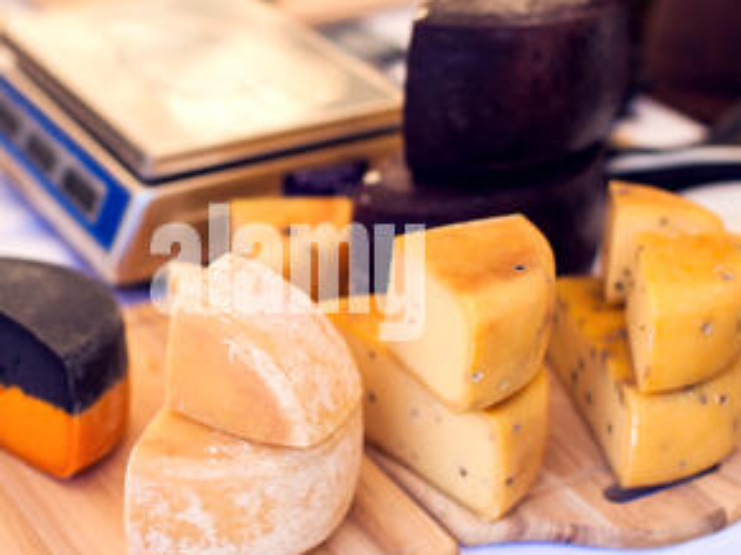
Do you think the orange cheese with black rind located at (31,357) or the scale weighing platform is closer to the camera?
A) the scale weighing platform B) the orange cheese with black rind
B
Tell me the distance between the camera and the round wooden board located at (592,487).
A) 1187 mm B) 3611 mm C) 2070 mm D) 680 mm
A
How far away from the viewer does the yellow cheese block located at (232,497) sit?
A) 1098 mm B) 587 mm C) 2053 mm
A
